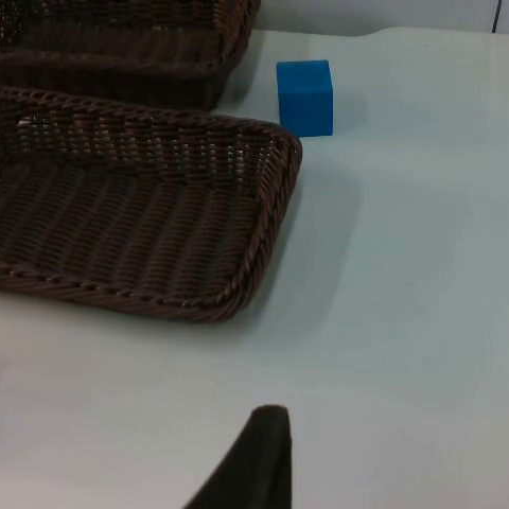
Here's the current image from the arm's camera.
Tell me how wide the blue cube is. Use centimeters.
4.9 cm
How far is the white table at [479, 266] located from the blue cube at [304, 95] in centimeters?
21.5 cm
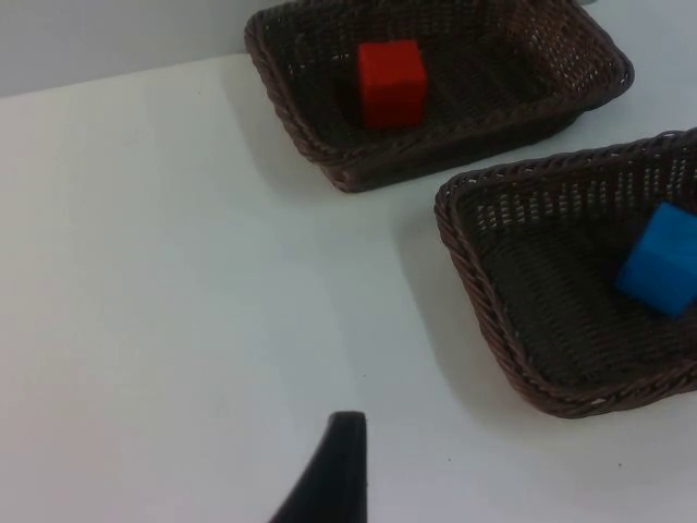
Tell me how wide the red cube at [391, 82] is. Use centimeters.
5.3 cm
How far is the blue cube at [661, 260] located from the red cube at [391, 82] in centimeters?
24.1 cm
